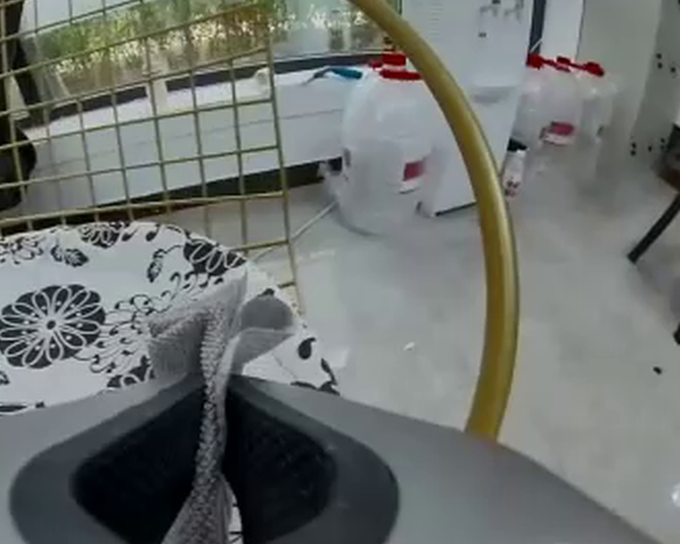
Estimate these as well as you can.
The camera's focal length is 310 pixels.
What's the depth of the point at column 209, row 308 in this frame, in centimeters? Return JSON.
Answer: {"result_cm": 10.7}
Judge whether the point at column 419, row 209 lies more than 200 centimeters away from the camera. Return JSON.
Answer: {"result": false}
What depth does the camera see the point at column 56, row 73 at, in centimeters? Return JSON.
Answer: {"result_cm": 70.6}
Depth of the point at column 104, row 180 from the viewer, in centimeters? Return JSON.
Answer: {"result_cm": 80.6}
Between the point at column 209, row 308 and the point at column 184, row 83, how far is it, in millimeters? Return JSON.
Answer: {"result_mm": 1226}
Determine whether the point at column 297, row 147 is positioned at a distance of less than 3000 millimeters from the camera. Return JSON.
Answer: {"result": true}
